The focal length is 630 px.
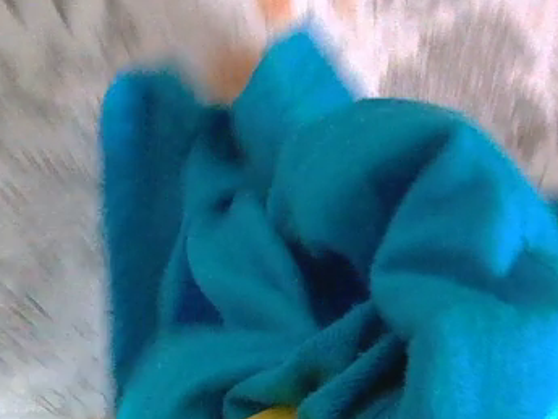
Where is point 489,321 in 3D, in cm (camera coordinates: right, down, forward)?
(2.3, 1.2, 6.8)

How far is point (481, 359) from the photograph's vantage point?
0.07 meters

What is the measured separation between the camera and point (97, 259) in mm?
243

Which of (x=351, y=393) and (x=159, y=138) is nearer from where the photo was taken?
(x=351, y=393)

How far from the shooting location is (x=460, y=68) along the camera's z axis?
37.4cm

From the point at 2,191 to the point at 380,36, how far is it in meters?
0.21

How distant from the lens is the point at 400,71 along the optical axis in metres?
0.35

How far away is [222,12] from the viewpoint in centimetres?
29.9

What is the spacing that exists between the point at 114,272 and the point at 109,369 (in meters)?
0.04

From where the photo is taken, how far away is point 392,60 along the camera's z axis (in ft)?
1.14

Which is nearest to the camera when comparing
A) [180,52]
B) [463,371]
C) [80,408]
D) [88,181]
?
[463,371]

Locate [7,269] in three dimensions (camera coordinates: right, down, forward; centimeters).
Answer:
(-9.4, 2.1, 22.7)

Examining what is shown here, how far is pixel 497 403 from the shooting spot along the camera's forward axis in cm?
6.4

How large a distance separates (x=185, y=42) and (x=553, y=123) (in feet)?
0.85

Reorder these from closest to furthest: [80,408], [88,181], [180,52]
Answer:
[80,408]
[88,181]
[180,52]

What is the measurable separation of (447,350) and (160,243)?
0.592 ft

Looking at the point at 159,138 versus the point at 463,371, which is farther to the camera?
the point at 159,138

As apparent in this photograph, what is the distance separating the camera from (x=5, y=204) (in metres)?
0.23

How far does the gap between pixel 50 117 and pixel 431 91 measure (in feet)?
0.68

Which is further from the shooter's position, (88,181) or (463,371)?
(88,181)

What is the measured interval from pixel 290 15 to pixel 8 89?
0.14 metres

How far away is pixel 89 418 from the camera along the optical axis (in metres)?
0.23

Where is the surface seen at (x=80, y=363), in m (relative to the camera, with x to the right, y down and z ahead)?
(-0.071, 0.055, 0.231)
